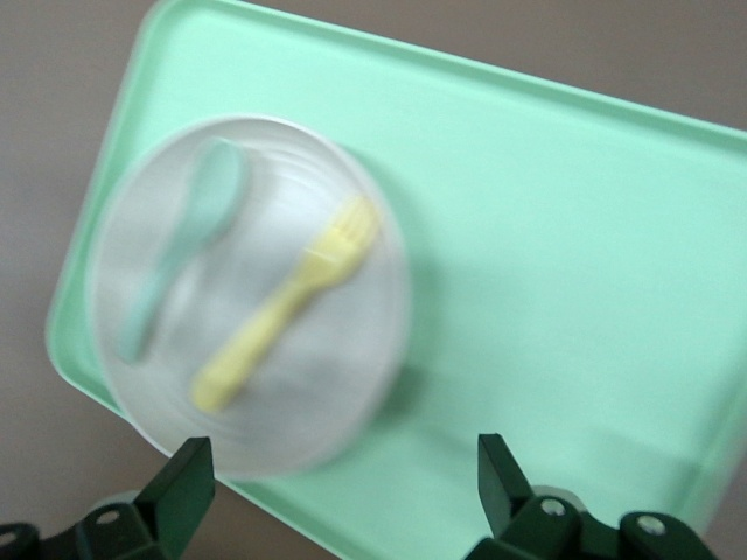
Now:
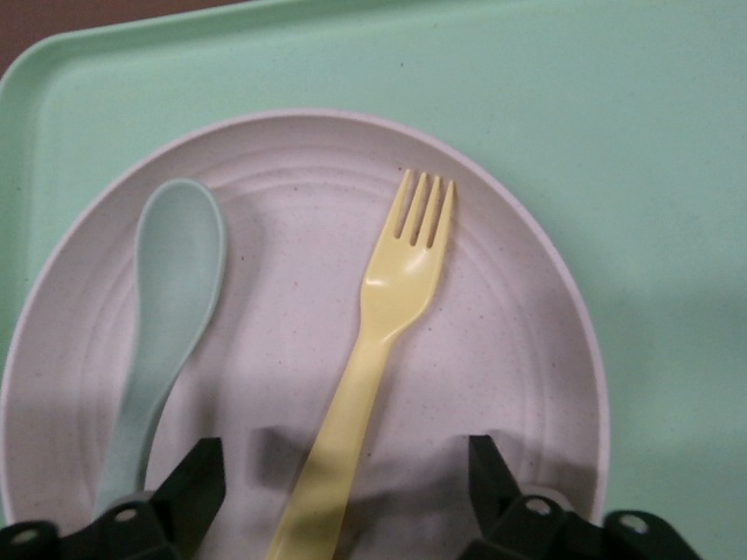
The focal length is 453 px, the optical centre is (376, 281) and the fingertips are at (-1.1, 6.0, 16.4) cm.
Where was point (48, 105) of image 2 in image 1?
[183, 35]
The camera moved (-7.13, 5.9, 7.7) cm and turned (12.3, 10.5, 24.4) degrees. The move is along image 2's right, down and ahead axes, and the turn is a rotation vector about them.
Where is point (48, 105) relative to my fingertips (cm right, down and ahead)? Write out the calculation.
In image 1: (183, 35)
Lens distortion: small
Corrected for the turn = (183, 35) rotated by (-12.3, -10.5, -24.4) degrees = (24, 246)
Parallax in y = 246 - 105 = 141 px
Pixels from centre = 246 - 281 = -35 px
Depth = (focal length × move down - pixels from centre × move ahead) / parallax = (453 × 5.9 - (-35) × 7.7) / 141 = (2672.7 - (-269.5)) / 141 = 2942.2 / 141 = 20.9 cm
Right of the camera ≈ -15.3 cm
Down from the camera ≈ -8.2 cm
Offset = (right, down, depth) - fingertips = (-15.3, -8.2, 20.9) - (-1.1, 6.0, 16.4) = (-14.2, -14.2, 4.5) cm
Between the fingers? no
